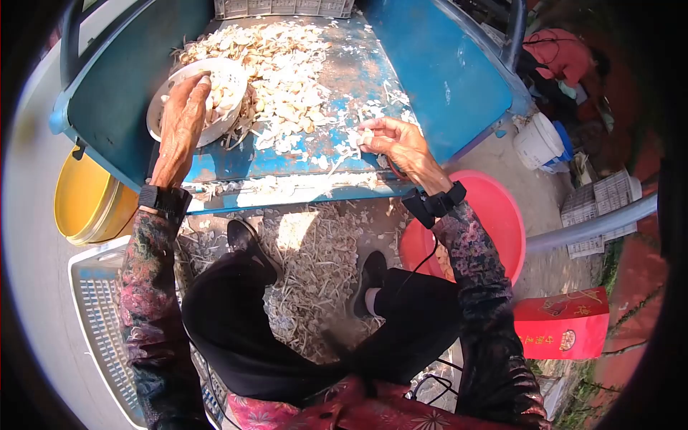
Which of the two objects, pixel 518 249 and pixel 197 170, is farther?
pixel 518 249

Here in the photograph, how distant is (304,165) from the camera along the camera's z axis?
1.256 ft

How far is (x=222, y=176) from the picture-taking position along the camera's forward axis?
34.1 cm

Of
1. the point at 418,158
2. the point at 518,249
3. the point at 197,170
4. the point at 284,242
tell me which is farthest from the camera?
the point at 284,242

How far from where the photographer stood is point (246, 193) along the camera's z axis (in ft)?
1.185

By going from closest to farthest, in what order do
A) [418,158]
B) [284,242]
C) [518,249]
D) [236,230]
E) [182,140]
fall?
1. [182,140]
2. [418,158]
3. [518,249]
4. [236,230]
5. [284,242]

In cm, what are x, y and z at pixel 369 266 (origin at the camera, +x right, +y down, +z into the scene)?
(10.0, 19.2, 70.6)

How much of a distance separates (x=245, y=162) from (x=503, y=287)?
457mm

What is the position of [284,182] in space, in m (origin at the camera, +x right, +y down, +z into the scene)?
(-0.094, -0.044, 0.374)

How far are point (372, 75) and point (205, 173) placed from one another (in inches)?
18.16

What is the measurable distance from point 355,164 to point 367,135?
73 millimetres

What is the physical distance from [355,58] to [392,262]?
67.7cm

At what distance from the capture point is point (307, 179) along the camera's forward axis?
0.384m

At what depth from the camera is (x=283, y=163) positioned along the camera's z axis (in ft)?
1.229

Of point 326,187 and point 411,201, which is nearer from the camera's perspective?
point 411,201

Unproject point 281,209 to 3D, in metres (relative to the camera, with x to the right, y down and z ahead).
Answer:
(-0.191, 0.004, 0.722)

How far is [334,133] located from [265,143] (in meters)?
0.137

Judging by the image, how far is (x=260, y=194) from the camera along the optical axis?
36.4 cm

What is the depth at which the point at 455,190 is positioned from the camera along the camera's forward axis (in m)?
0.278

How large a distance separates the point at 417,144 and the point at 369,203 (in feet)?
1.722

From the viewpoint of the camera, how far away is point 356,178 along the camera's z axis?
0.407 metres

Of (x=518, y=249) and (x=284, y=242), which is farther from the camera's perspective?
(x=284, y=242)

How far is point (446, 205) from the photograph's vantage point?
0.286 metres
